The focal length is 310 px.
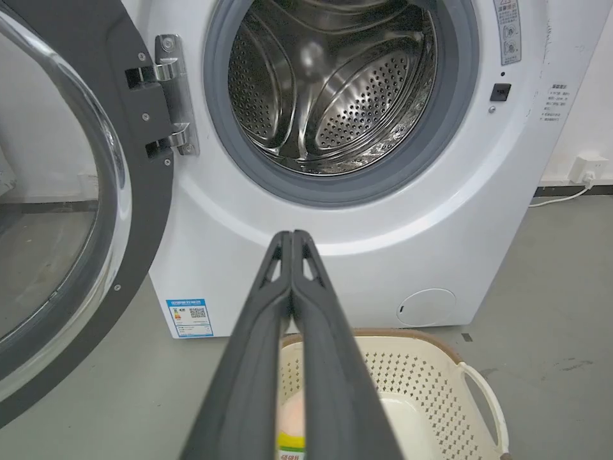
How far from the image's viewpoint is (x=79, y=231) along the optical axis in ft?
0.974

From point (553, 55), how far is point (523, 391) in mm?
555

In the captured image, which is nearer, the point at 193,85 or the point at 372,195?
the point at 193,85

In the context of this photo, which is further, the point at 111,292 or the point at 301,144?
the point at 301,144

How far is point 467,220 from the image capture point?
48.7 cm

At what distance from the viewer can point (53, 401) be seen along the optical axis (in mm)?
538

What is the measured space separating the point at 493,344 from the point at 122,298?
0.689 meters

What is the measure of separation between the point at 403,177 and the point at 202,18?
1.071 ft

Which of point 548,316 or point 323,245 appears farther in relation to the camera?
point 548,316

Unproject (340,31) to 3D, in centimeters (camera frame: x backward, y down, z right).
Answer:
(-63.8, -41.5, 6.9)

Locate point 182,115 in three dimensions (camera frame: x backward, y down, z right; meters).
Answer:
(-0.380, -0.142, -0.154)

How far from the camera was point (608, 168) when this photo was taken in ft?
3.511

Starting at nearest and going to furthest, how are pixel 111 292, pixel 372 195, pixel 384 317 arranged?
pixel 111 292, pixel 372 195, pixel 384 317

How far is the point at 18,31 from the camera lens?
7.91 inches

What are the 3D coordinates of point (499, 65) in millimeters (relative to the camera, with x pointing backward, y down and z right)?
(-375, -202, 237)

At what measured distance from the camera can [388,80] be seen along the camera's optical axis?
2.203 feet

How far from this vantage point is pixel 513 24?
1.142 feet

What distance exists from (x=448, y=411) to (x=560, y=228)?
817mm

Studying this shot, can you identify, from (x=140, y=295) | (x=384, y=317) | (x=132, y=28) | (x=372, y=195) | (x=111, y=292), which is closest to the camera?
(x=132, y=28)

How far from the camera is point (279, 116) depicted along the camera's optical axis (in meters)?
0.756

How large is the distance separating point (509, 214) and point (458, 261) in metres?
0.109

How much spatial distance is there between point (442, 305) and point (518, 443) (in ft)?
0.794

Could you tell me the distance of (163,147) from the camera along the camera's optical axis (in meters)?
0.355
